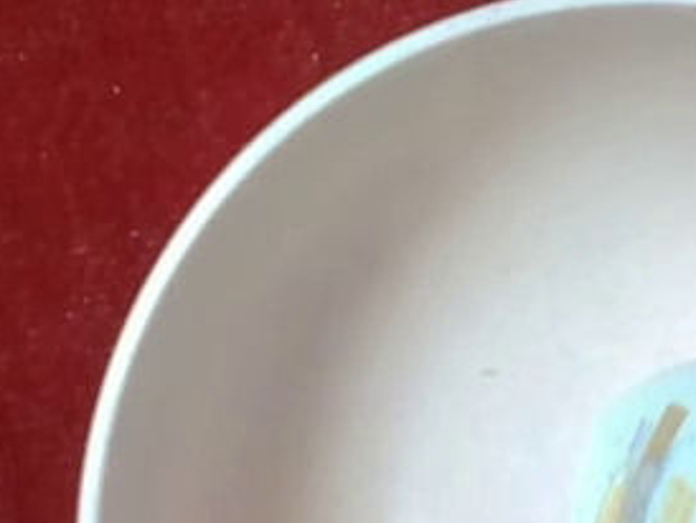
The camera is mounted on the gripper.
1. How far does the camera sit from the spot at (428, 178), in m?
0.225 meters
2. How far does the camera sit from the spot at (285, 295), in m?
0.221 meters
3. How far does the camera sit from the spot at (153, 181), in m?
0.268 meters
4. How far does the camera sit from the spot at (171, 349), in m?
0.204 meters
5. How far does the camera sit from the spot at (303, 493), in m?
0.237 meters
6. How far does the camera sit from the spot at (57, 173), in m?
0.271 meters
